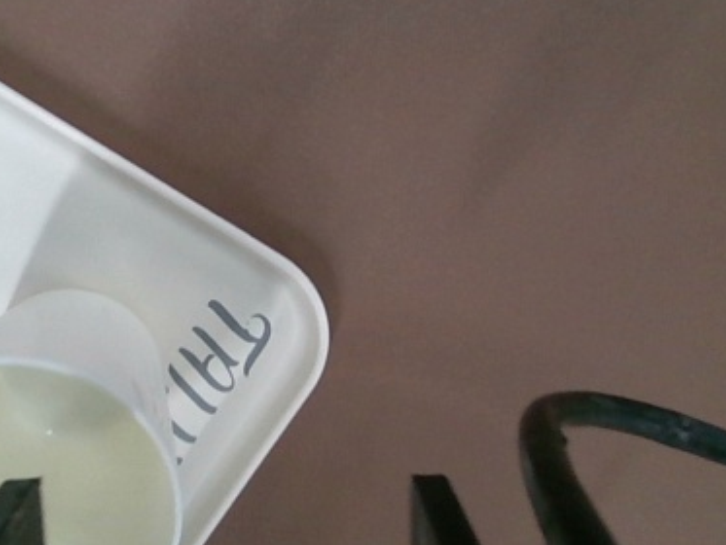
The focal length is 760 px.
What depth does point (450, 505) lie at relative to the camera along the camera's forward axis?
142 millimetres

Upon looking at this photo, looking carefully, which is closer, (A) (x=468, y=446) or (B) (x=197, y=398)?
(B) (x=197, y=398)

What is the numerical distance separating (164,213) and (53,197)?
3.5cm

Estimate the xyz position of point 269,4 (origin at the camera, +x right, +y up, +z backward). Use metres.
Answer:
(-0.029, 0.084, -0.229)

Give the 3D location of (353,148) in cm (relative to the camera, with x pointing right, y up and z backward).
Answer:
(-0.4, 4.1, -24.7)

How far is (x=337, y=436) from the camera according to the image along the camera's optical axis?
276 millimetres

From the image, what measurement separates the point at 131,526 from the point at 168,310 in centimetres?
7.3

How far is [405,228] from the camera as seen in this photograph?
25.9 centimetres

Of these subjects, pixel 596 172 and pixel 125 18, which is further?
pixel 596 172

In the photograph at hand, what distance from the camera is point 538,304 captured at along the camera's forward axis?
0.277 metres

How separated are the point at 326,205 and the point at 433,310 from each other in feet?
0.177

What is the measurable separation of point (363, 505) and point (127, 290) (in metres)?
0.119

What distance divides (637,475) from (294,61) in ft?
0.668

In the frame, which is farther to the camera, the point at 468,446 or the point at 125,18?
the point at 468,446

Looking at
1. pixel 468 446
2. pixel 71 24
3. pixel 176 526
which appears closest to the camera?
pixel 176 526

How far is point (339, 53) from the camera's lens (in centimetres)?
23.8

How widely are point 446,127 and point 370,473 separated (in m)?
0.128

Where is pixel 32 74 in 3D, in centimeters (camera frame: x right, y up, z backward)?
(-10.2, 6.1, -22.0)

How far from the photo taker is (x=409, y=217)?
258 mm

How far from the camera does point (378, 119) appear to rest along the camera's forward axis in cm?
24.6

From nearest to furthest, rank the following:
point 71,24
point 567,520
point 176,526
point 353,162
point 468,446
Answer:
1. point 567,520
2. point 176,526
3. point 71,24
4. point 353,162
5. point 468,446

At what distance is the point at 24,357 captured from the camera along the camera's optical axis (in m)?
0.164

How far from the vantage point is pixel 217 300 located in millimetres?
248
